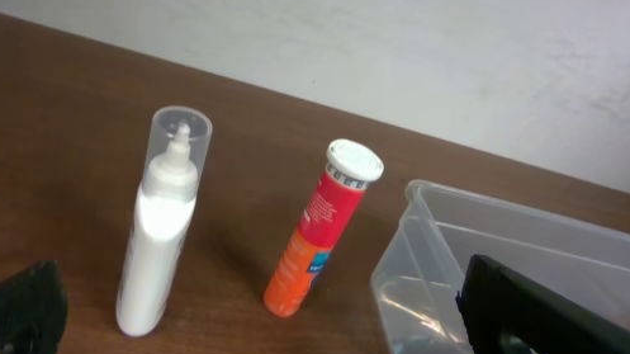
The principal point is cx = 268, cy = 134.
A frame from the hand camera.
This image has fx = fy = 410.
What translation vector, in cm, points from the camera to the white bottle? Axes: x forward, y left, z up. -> [20.1, 4.1, 0.3]
